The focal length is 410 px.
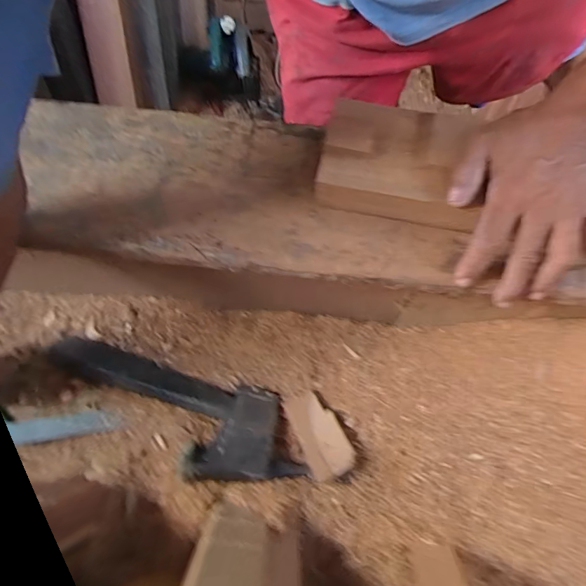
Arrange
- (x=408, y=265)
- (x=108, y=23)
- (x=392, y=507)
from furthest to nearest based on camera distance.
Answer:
(x=108, y=23) → (x=392, y=507) → (x=408, y=265)

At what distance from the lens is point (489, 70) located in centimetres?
63.4

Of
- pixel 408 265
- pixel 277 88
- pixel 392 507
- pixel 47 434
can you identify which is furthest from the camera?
pixel 277 88

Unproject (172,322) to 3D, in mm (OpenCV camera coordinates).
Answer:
(-172, 42, 581)

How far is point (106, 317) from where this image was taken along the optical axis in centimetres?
58.9

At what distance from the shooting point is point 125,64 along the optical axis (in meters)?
1.071

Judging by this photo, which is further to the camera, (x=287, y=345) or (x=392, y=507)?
(x=287, y=345)

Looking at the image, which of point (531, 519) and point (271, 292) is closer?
point (531, 519)

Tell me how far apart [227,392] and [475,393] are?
30.8 cm

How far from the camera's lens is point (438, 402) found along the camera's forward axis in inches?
18.76

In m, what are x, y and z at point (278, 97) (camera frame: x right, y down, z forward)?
(-0.047, -0.642, 1.335)

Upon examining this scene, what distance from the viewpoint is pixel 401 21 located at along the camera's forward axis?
1.571 feet

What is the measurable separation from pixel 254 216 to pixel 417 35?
0.316 meters

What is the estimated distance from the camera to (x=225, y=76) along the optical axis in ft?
4.468

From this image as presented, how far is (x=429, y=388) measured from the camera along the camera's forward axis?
0.483 meters

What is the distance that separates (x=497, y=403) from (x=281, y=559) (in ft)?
0.936

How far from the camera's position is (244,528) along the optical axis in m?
0.430

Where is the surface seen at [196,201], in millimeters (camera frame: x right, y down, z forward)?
(-97, -92, 410)

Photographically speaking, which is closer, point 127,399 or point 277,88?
point 127,399

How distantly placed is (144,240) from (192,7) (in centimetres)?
123.8

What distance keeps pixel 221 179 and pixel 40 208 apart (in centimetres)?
18.2

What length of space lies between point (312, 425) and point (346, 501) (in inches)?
3.58

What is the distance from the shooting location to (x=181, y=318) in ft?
1.905
